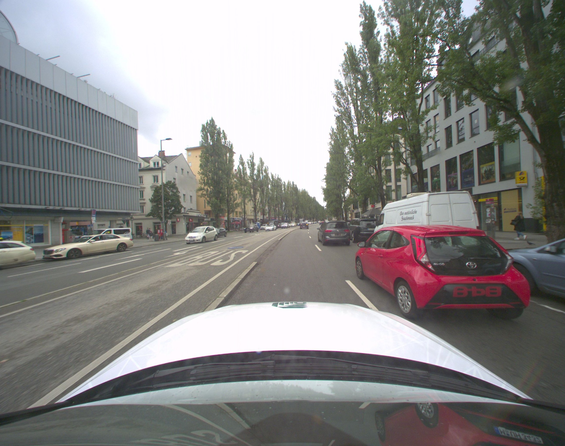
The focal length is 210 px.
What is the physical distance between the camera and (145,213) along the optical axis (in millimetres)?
46885

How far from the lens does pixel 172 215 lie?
4247 cm

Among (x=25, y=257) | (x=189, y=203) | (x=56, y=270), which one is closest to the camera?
(x=56, y=270)

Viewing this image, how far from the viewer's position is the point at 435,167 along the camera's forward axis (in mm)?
27053

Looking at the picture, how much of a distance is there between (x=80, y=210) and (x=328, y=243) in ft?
101

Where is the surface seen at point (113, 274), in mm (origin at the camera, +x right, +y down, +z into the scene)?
(-6009, 1808, 7364)

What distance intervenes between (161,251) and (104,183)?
22.9 m

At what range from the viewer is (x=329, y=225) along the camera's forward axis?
13.3 m

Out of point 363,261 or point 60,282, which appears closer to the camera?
point 363,261

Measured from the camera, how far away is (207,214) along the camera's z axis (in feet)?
210

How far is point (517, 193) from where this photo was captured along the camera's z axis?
1680 centimetres

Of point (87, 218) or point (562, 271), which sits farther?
point (87, 218)

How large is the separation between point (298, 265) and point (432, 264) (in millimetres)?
4929

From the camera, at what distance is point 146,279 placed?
5.81 metres

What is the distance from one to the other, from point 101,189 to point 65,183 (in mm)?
4113

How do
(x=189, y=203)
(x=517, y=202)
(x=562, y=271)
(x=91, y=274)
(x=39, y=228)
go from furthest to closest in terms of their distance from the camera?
(x=189, y=203) > (x=39, y=228) > (x=517, y=202) > (x=91, y=274) > (x=562, y=271)

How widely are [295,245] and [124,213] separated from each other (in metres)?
31.4

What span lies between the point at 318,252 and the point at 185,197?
52.6 metres

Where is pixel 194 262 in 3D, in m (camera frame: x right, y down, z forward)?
(-3.53, 1.54, 8.14)

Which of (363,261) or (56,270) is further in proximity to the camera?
(56,270)

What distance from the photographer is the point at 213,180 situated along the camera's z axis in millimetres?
45306

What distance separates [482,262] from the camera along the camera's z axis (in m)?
2.83

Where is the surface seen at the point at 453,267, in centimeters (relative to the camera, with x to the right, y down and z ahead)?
(229, 62, 290)
